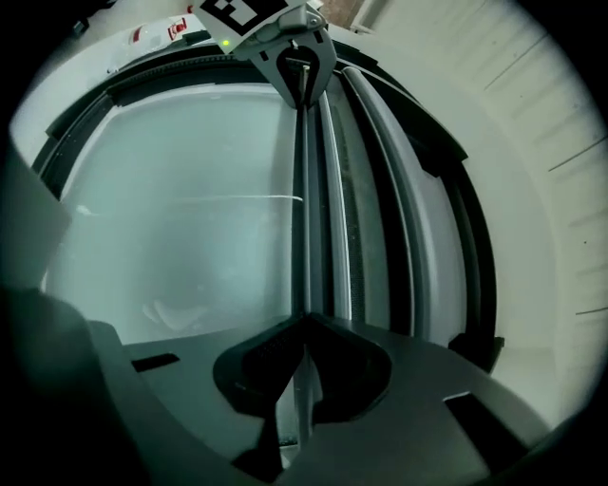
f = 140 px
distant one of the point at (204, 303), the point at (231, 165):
The point at (231, 165).
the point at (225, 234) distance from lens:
14.7 centimeters.
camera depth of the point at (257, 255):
14.9 centimeters.
